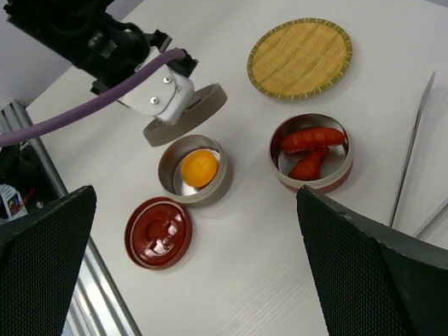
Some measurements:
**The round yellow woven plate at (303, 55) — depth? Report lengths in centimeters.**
59.2

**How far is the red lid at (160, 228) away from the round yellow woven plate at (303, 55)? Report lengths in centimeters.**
38.8

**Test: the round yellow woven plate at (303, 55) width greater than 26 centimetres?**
No.

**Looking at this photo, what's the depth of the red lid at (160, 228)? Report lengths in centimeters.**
54.6

